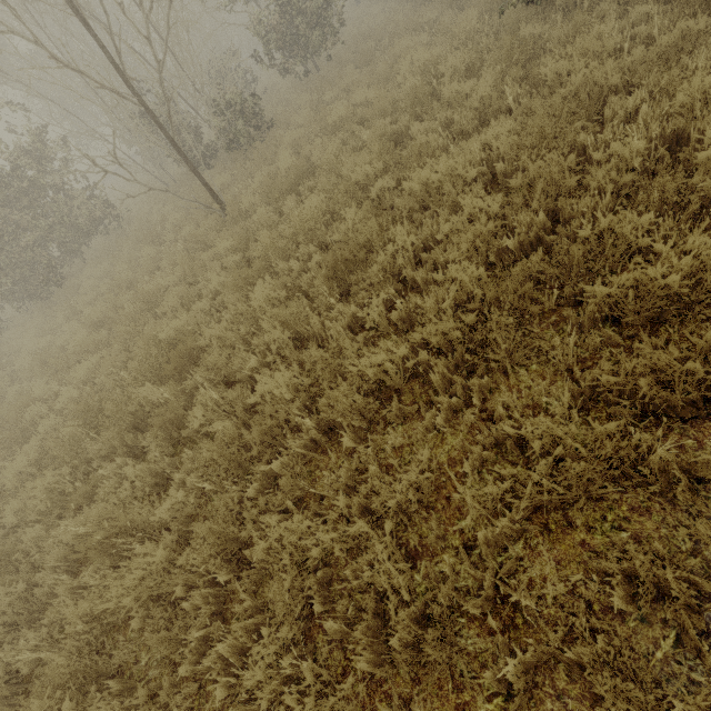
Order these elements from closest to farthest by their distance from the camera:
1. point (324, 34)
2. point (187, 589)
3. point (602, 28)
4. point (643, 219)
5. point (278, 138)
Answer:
point (643, 219) → point (187, 589) → point (602, 28) → point (278, 138) → point (324, 34)

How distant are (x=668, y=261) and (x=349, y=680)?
357 cm

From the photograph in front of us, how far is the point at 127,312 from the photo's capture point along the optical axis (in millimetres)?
7516

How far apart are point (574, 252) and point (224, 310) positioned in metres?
5.22

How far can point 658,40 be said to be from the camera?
4285 mm

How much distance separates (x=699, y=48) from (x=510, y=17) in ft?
13.8

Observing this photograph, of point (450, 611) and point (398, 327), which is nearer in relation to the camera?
point (450, 611)

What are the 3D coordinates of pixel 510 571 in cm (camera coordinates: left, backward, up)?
(-101, -232, -141)

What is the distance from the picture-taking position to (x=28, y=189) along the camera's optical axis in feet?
40.2

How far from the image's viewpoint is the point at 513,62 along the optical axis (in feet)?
20.1

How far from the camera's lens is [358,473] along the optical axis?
3387 mm

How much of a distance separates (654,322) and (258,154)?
33.9 ft

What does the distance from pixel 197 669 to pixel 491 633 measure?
228 cm

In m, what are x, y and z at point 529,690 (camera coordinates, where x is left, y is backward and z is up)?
(-0.99, -2.03, -1.91)

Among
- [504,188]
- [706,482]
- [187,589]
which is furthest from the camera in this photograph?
[504,188]

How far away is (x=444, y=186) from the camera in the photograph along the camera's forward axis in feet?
15.2

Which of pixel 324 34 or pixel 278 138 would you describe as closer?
pixel 278 138

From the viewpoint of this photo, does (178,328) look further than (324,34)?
No

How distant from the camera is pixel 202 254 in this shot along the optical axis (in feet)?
26.4

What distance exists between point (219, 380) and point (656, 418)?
5005 mm

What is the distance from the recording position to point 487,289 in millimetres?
3223

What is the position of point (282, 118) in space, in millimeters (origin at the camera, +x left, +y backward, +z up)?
(2402, -11734, 7829)

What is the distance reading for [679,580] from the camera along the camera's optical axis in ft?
5.81
